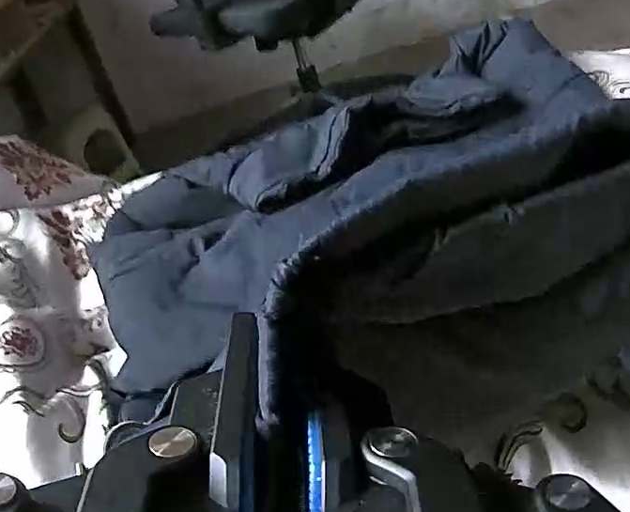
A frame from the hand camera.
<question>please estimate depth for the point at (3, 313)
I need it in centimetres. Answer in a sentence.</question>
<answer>The estimated depth of the point at (3, 313) from the camera is 43.8 cm.</answer>
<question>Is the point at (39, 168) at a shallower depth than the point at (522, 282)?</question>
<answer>no</answer>
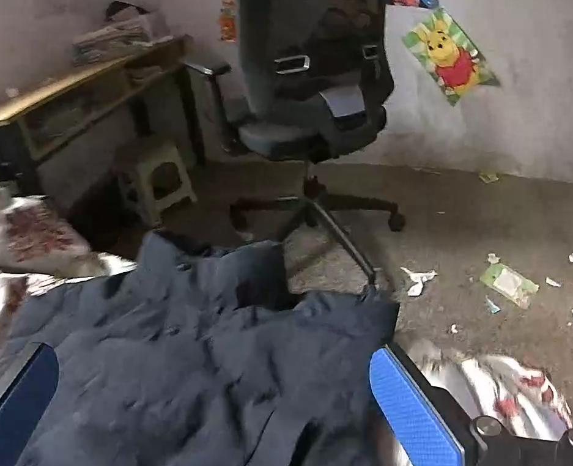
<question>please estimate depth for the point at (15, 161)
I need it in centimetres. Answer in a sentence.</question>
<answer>The estimated depth of the point at (15, 161) from the camera is 73.6 cm.</answer>
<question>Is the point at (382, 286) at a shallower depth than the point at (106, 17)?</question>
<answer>yes</answer>
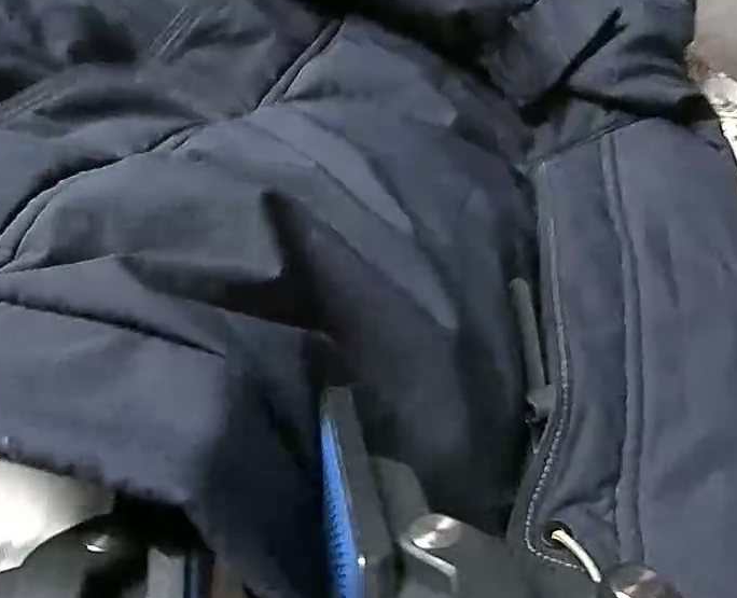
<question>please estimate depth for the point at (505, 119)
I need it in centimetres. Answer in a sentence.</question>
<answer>The estimated depth of the point at (505, 119) from the camera is 29.0 cm.</answer>
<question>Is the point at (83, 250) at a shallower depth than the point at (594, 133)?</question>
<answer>yes</answer>
